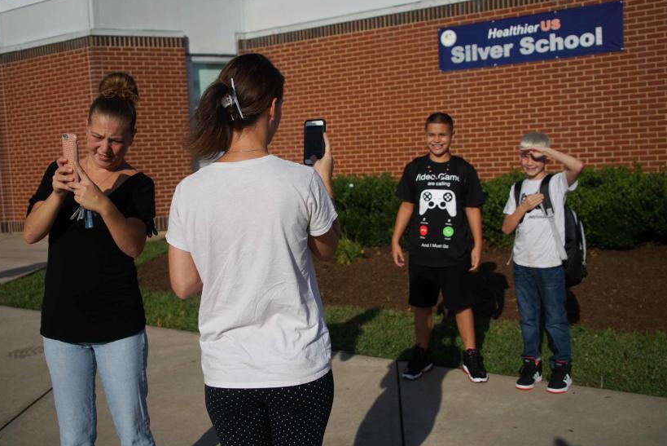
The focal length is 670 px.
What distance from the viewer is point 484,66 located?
9.58 m

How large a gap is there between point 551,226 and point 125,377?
291 centimetres

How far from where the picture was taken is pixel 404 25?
400 inches

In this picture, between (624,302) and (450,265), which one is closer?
(450,265)

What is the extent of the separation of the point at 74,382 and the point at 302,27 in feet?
30.1

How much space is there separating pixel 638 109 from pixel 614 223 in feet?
6.73

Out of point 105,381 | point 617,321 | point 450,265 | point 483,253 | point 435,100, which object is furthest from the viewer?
point 435,100

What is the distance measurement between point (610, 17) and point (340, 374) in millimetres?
6377

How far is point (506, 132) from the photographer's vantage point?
9.51 metres

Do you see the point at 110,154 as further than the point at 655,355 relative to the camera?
No

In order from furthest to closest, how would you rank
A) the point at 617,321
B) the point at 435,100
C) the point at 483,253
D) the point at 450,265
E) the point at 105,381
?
1. the point at 435,100
2. the point at 483,253
3. the point at 617,321
4. the point at 450,265
5. the point at 105,381

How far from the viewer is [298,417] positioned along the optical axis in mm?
2019

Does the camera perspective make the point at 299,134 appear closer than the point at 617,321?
No

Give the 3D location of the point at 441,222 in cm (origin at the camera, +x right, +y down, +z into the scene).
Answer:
(75, -1, 461)

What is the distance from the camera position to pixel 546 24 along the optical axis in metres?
9.05

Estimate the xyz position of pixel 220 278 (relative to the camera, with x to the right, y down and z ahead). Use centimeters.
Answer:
(-34, 17, 202)

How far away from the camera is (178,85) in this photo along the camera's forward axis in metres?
11.9

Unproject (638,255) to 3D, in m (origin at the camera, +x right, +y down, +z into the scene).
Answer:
(3.32, 0.35, 7.29)

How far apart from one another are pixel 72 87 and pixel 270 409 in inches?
434

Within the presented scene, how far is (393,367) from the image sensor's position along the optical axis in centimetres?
497

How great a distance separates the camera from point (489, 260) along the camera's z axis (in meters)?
7.71

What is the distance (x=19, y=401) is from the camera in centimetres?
462

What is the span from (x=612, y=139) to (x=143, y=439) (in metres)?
7.66
